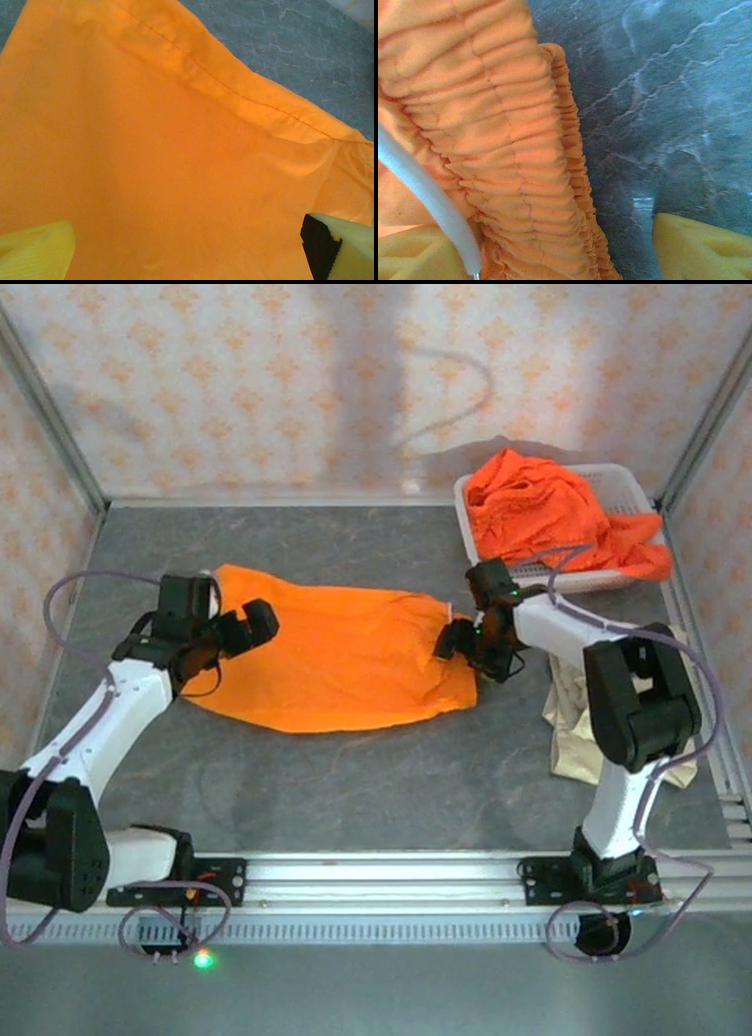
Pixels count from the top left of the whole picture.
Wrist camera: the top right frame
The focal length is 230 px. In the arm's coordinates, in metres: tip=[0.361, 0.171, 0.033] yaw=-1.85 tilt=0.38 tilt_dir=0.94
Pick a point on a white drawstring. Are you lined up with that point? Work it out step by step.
White drawstring: at (431, 198)
Going straight down, the gripper lands at: (568, 223)
Error right in the picture ≈ -0.030 m
Error up in the picture ≈ 0.026 m
Picture right, in the arm's axes = (cos(yaw), sin(yaw)) = (cos(-1.85), sin(-1.85)) = (-0.276, -0.961)
Picture up, in the arm's axes = (-sin(yaw), cos(yaw)) = (0.961, -0.276)
Move = error right * picture right + error up * picture up = -0.030 * (-0.276, -0.961) + 0.026 * (0.961, -0.276) = (0.033, 0.022) m
Goal = tip + move = (0.361, 0.171) + (0.033, 0.022) = (0.394, 0.193) m
Length of the move = sqrt(0.033^2 + 0.022^2) = 0.040 m
Lined up (within 0.02 m)? 0.040 >= 0.02, so no
